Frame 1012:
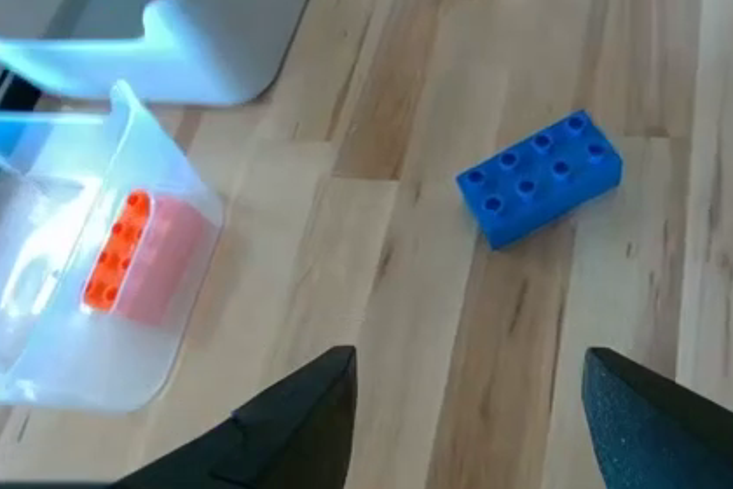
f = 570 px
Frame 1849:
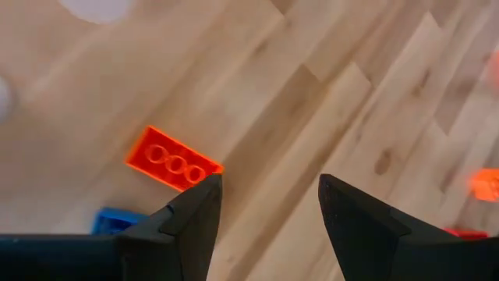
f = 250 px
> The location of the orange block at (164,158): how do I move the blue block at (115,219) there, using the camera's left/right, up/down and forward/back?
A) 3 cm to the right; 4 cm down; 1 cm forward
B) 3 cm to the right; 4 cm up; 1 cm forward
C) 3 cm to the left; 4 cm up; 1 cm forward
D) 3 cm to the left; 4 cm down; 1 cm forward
B)
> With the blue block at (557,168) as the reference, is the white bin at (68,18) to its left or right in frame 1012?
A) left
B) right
A)
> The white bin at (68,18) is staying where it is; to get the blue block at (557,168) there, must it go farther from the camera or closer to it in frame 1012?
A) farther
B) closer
A)
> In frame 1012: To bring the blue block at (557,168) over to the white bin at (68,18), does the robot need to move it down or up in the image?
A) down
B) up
B)
